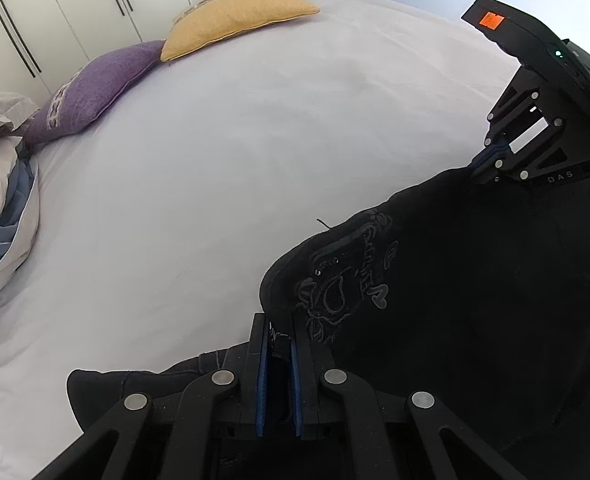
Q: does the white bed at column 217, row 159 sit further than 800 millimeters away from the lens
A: No.
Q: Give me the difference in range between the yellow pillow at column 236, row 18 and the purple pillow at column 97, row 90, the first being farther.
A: 81 millimeters.
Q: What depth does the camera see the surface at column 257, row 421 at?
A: 63 millimeters.
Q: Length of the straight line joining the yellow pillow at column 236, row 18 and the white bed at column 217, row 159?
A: 547 millimeters.
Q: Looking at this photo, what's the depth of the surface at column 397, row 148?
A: 325 millimeters.
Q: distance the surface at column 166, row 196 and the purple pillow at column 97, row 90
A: 478 millimeters.
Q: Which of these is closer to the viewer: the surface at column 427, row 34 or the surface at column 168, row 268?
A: The surface at column 168, row 268.
